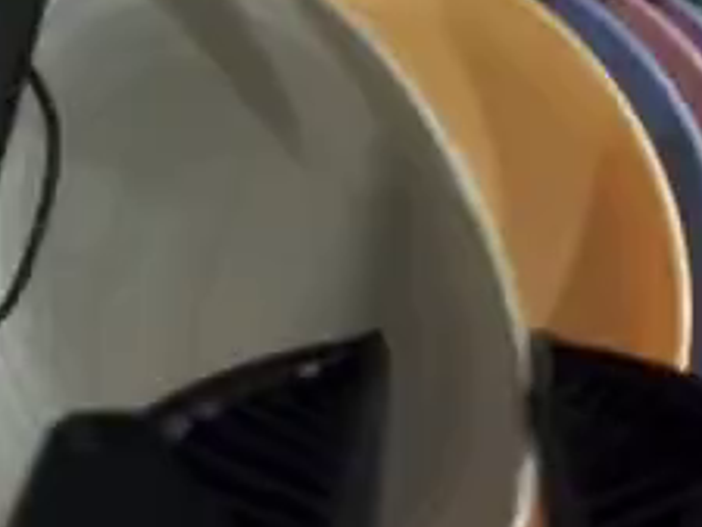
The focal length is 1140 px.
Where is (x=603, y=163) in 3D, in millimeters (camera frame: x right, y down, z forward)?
(57, -23, 255)

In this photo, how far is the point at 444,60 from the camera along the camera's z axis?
274 mm

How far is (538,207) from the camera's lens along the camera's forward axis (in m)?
0.28

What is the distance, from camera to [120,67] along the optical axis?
0.23 m

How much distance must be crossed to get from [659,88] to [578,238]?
0.04m

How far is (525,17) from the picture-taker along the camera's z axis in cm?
24.7

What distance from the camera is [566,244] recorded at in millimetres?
275

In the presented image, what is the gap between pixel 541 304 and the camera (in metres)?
0.28

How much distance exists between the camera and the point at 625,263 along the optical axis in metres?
0.26

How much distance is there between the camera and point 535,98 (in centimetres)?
26.3

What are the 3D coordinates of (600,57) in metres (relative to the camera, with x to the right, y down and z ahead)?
(0.055, -0.046, 0.250)
